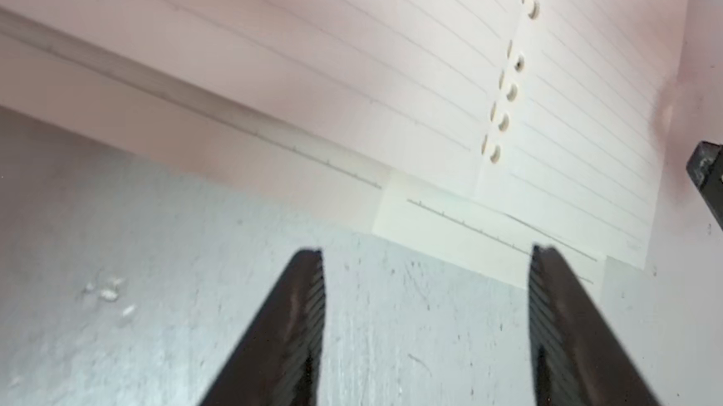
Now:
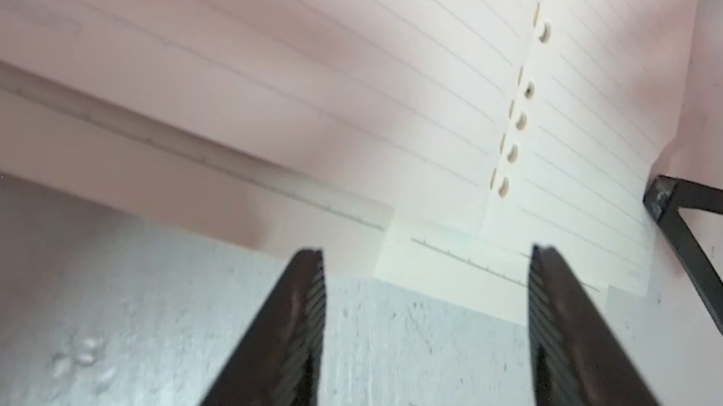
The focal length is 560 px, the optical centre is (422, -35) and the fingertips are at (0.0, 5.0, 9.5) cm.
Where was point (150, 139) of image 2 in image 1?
[165, 93]
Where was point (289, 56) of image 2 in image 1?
[289, 22]
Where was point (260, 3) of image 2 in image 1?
out of view
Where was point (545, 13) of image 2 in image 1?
out of view
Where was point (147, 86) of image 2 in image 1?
[161, 46]
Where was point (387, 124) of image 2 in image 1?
[383, 89]
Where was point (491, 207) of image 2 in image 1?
[483, 172]
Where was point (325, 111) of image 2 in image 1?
[324, 74]
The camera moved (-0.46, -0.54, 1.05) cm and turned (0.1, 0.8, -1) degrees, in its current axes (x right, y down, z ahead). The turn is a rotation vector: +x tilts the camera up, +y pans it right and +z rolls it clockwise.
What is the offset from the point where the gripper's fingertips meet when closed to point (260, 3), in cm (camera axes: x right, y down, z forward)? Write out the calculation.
Match in image 1: out of view, so can't triangulate
Depth ≈ 11.7 cm
Right of the camera = (x - centre x) · depth / focal length = (260 - 422) · 11.7 / 560 = -3.4 cm
Down from the camera = (y - centre y) · depth / focal length = (3 - (-35)) · 11.7 / 560 = 0.8 cm
From the fingertips = (right, down, depth) - fingertips = (-3.4, 0.8, 11.7) - (0.0, 5.0, 9.5) = (-3.4, -4.2, 2.2) cm
Is that point where the fingertips would close? no
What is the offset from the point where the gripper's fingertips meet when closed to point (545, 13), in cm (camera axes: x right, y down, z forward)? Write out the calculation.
Match in image 1: out of view, so can't triangulate
Depth ≈ 18.6 cm
Right of the camera = (x - centre x) · depth / focal length = (545 - 422) · 18.6 / 560 = 4.1 cm
Down from the camera = (y - centre y) · depth / focal length = (13 - (-35)) · 18.6 / 560 = 1.6 cm
From the fingertips = (right, down, depth) - fingertips = (4.1, 1.6, 18.6) - (0.0, 5.0, 9.5) = (4.1, -3.4, 9.1) cm
Is that point where the fingertips would close? no
